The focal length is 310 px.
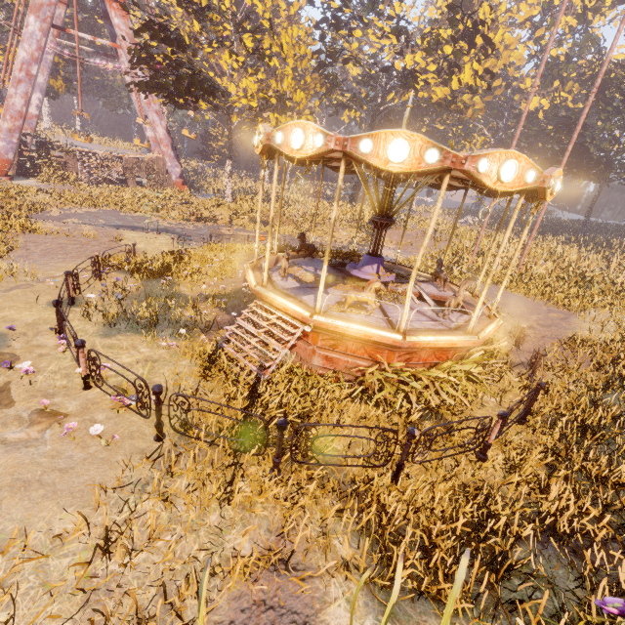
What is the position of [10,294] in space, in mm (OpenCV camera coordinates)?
(-8387, -501, 8672)

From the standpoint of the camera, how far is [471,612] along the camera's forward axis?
3.58 meters

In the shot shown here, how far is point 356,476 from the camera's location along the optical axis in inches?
201

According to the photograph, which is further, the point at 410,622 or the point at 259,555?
the point at 259,555

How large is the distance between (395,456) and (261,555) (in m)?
3.09

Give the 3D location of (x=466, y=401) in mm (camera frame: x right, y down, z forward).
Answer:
(3647, 2119, 7410)

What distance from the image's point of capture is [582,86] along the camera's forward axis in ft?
141

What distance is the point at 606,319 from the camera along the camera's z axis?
35.6 ft

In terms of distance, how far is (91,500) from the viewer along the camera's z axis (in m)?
4.07

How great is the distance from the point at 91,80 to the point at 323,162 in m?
92.7

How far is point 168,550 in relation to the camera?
3.74 meters

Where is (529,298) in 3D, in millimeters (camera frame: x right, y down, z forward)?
(9256, -603, 13312)

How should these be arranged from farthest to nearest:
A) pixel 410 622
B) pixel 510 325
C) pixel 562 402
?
pixel 510 325
pixel 562 402
pixel 410 622

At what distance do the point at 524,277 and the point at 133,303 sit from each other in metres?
16.5

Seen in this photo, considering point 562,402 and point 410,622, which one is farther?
point 562,402

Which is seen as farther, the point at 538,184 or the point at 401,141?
the point at 538,184

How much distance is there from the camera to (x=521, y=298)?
43.4 ft

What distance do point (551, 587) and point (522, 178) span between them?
6234 millimetres

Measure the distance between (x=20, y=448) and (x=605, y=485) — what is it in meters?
9.46

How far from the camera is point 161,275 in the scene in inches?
448

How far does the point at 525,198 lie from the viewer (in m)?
8.85

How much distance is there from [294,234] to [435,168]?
21.7m

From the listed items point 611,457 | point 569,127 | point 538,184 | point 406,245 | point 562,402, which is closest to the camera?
point 538,184
